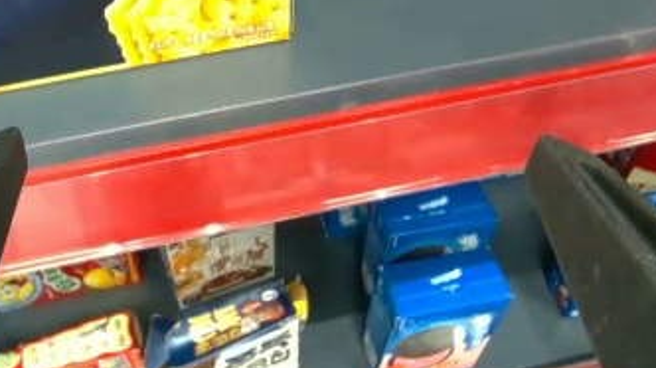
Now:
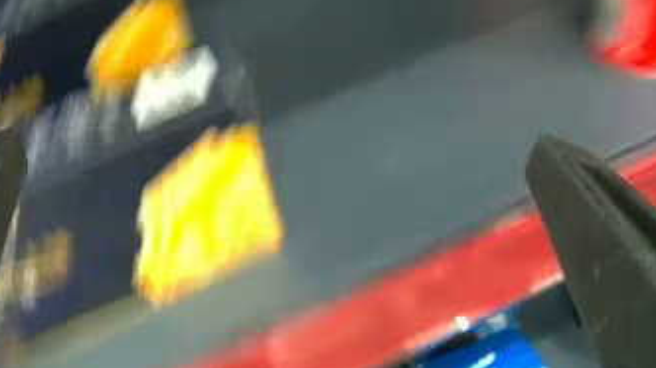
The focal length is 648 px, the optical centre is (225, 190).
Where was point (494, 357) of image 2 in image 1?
[461, 272]
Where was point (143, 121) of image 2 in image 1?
out of view
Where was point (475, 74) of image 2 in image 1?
out of view
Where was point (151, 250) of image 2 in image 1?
out of view
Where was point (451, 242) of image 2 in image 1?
[487, 77]
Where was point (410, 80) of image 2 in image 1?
out of view
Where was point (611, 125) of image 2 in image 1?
out of view
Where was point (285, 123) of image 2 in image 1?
out of view
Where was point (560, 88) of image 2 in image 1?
out of view
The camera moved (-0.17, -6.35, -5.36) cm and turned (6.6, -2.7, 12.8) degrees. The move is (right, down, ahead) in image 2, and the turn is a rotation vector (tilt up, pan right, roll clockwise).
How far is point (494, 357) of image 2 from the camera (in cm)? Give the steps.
In image 1: (461, 272)
Lens distortion: small
Without the rotation = (461, 272) rotated by (-6.6, 2.7, -12.8) degrees = (522, 291)
Parallax in y = 291 − 357 = -66 px
Pixels from centre = 291 − 190 = 101 px
Depth = (focal length × move down − pixels from centre × move ahead) ÷ parallax = (648 × (-6.35) − 101 × (-5.36)) ÷ (-66) = (-4114.8 − (-541.36)) ÷ (-66) = -3573.44 ÷ (-66) = 54.1 cm
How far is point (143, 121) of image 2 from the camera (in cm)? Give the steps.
In image 1: out of view, so can't triangulate
Depth by eye ≈ 25.0 cm
